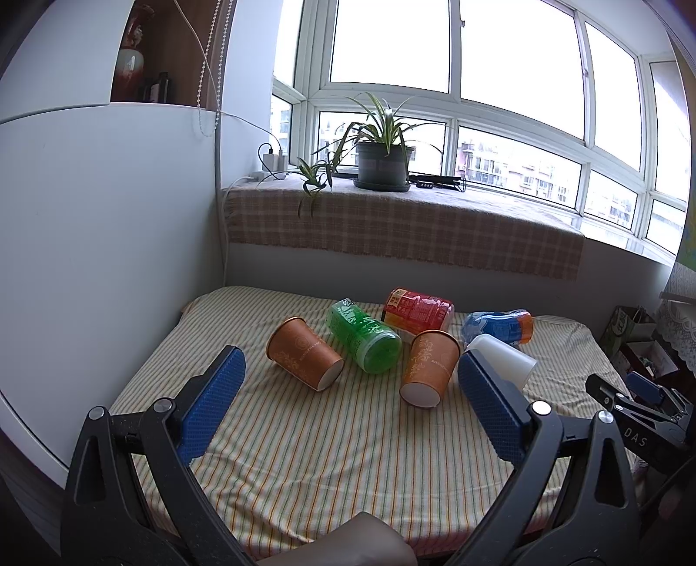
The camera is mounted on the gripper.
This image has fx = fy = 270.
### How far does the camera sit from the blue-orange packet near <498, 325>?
Its depth is about 0.360 m.

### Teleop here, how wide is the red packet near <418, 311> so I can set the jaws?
It measures about 0.099 m.

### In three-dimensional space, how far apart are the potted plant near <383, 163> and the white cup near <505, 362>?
roughly 0.492 m

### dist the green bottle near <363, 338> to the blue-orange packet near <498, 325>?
The distance is about 0.212 m.

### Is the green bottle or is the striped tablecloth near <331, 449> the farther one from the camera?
That would be the green bottle.

